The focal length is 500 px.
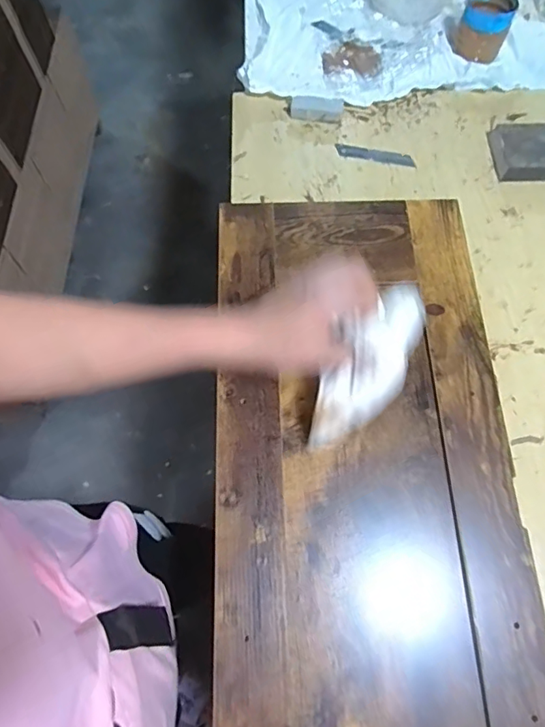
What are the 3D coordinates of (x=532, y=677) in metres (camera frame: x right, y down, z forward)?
(0.209, 0.252, 0.404)

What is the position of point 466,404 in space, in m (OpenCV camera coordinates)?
(0.189, 0.040, 0.482)

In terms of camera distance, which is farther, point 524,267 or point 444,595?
point 524,267

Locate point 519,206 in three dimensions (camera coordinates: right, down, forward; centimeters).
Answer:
(29.4, -18.7, 58.0)

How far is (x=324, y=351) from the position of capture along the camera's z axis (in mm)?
416

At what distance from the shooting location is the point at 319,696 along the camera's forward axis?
0.407 m

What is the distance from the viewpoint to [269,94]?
63.4 cm

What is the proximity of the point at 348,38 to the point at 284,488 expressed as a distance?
25.15 inches

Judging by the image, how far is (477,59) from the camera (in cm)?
68.0

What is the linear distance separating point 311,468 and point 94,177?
1.678 meters

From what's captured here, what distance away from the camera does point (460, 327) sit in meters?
0.511

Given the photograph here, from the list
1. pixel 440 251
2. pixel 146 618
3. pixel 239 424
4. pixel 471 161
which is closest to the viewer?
pixel 146 618

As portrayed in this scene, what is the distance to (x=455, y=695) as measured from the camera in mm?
406

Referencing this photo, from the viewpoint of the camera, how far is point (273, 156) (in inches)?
24.14

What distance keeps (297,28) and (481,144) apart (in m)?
0.322

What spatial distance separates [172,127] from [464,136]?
4.732ft

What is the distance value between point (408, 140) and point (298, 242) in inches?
8.47

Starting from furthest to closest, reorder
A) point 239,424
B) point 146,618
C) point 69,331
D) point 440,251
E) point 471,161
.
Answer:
point 471,161, point 440,251, point 239,424, point 146,618, point 69,331

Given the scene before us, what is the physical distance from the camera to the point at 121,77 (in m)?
1.839

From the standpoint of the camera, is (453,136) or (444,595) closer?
(444,595)

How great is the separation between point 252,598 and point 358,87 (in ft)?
2.045

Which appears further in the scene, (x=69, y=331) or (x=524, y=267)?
(x=524, y=267)

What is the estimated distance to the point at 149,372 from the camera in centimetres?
39.0
